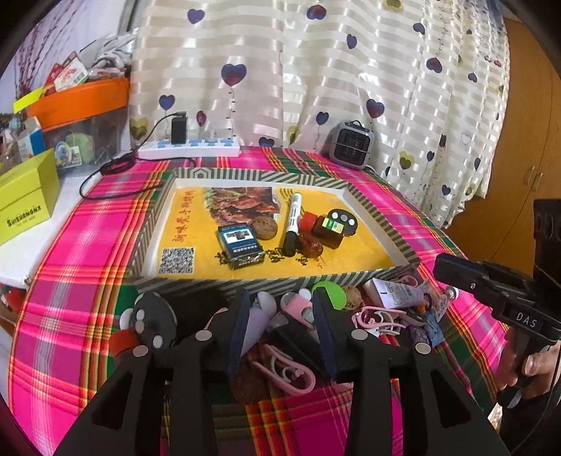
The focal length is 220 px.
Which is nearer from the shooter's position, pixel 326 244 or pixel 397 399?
pixel 397 399

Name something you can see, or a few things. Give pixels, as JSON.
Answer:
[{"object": "plaid cloth", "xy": [70, 281]}]

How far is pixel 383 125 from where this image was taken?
22.56 inches

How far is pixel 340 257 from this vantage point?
0.264 meters

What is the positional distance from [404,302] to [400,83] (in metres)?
0.665

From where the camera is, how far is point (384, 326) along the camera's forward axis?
0.175m

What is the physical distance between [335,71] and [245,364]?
2.159ft

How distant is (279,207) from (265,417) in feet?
0.893

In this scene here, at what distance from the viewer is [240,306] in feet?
0.325

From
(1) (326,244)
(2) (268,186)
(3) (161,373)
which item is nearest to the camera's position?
(3) (161,373)

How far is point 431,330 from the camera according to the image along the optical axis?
185 millimetres

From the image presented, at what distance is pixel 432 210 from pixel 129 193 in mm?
1132

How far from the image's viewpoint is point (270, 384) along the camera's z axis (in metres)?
0.138

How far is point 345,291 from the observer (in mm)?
191

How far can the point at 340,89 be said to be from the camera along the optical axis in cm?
49.5

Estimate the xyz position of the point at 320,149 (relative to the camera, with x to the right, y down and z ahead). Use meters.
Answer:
(0.128, -0.282, 0.640)

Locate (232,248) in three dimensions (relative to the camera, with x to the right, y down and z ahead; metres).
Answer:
(-0.047, 0.010, 0.214)

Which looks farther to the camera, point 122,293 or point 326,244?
point 326,244
